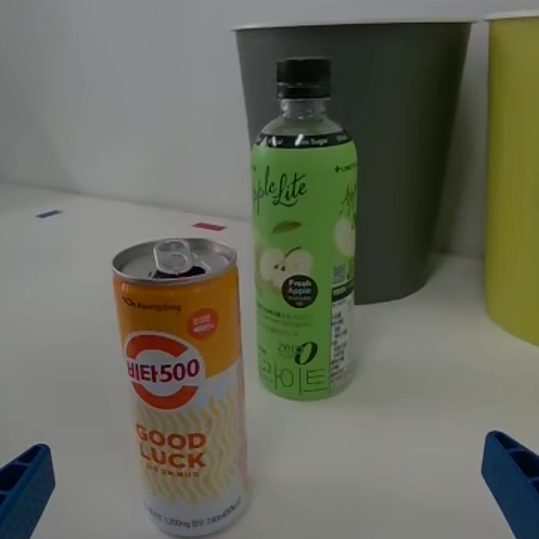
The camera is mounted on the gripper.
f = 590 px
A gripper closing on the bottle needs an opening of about 60 mm.
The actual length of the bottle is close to 204 mm.
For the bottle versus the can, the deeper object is the bottle.
